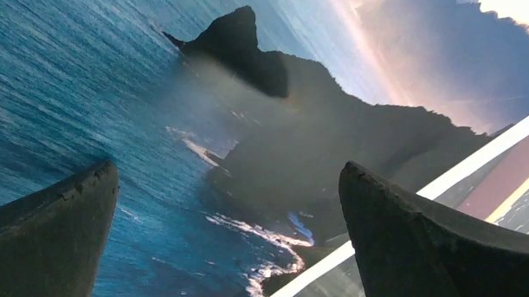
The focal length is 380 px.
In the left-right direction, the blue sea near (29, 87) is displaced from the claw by 2.4 inches left.
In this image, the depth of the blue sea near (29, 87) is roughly 4.6 inches.
